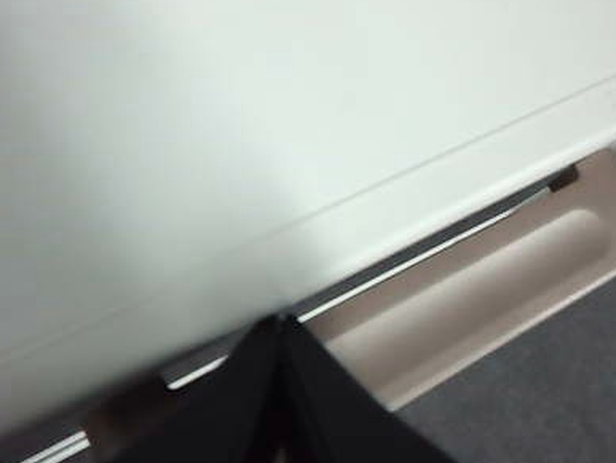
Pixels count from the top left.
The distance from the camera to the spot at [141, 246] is 117 mm.
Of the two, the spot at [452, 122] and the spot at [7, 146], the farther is the spot at [452, 122].
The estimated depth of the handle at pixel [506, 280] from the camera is 156 mm.
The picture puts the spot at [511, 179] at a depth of 142 mm.
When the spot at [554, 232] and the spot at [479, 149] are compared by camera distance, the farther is the spot at [554, 232].
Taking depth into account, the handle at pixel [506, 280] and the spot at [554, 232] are 16 mm apart.
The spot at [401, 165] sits 133 mm from the camera.
